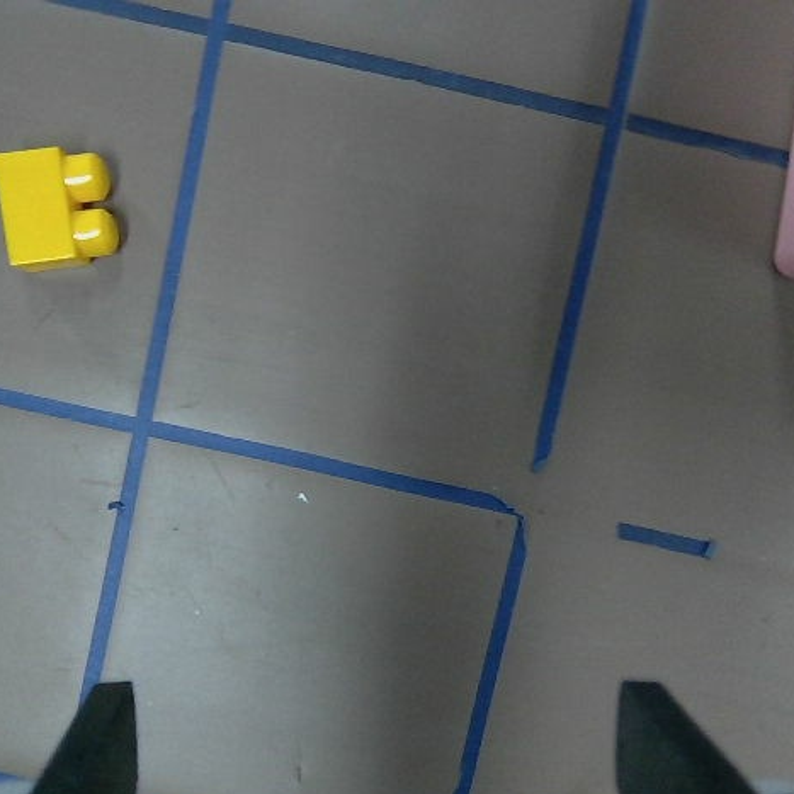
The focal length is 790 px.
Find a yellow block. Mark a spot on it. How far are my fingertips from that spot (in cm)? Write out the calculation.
Where the fingertips would meet: pixel (381, 694), depth: about 16.0 cm
Yellow block: pixel (46, 186), depth: about 44.0 cm
Forward = object depth - fingertip depth = 44.0 - 16.0 = 28.0 cm
Right of the fingertips: about -16.5 cm
Down from the fingertips: about -18.3 cm
Total distance = sqrt(forward^2 + right^2 + down^2) = sqrt(28.0^2 + (-16.5)^2 + (-18.3)^2) = 37.3 cm
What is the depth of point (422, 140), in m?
0.47
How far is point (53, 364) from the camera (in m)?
0.48
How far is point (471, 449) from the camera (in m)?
0.48
